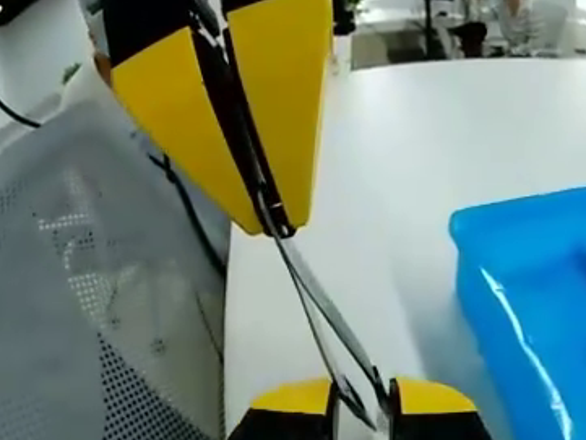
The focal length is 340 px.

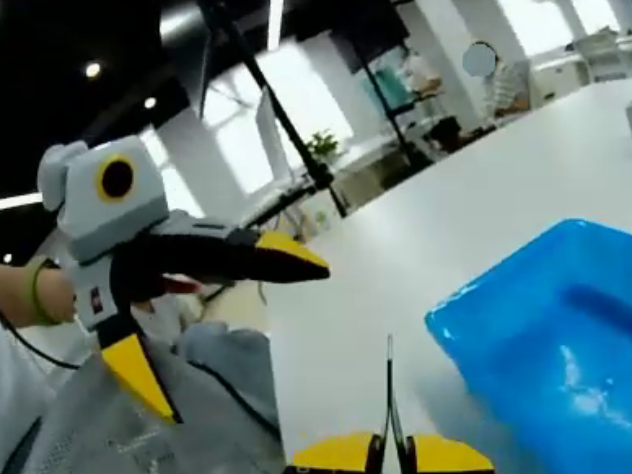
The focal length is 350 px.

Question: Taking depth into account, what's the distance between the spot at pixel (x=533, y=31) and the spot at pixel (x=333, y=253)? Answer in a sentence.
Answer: Measured in 3D, the distance from the spot at pixel (x=533, y=31) to the spot at pixel (x=333, y=253) is 558.9cm.

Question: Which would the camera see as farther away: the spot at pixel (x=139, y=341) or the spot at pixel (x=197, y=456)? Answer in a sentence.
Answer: In this photo, of the spot at pixel (x=139, y=341) and the spot at pixel (x=197, y=456), the more distant one is the spot at pixel (x=197, y=456).

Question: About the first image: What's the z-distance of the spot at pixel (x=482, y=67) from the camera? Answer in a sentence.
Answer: Seen from the camera, the spot at pixel (x=482, y=67) lies at a depth of 57.9cm.

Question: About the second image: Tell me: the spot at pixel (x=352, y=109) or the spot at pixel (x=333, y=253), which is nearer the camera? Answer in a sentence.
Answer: Comparing how far the spot at pixel (x=352, y=109) and the spot at pixel (x=333, y=253) are from the camera, the nearer is the spot at pixel (x=333, y=253).

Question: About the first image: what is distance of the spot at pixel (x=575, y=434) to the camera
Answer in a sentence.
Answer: The z-distance from the camera to the spot at pixel (x=575, y=434) is 9.1cm.

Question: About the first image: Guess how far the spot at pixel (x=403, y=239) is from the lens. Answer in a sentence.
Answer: Seen from the camera, the spot at pixel (x=403, y=239) lies at a depth of 23.0cm.

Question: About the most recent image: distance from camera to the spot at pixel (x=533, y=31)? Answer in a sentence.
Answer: The distance between the lens and the spot at pixel (x=533, y=31) is 384.0cm.

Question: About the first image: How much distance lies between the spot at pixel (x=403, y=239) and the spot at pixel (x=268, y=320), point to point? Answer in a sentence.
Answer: A string stretched from the spot at pixel (x=403, y=239) to the spot at pixel (x=268, y=320) would measure 10.7cm.

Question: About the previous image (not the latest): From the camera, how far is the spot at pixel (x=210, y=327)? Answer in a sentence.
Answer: The distance between the camera and the spot at pixel (x=210, y=327) comes out to 21.7cm.

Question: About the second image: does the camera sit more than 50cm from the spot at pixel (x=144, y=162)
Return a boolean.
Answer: false

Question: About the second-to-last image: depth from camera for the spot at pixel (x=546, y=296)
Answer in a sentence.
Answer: The distance between the camera and the spot at pixel (x=546, y=296) comes out to 15.4cm.

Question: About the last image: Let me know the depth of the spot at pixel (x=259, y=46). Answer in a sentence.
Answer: The spot at pixel (x=259, y=46) has a depth from the camera of 410.7cm.

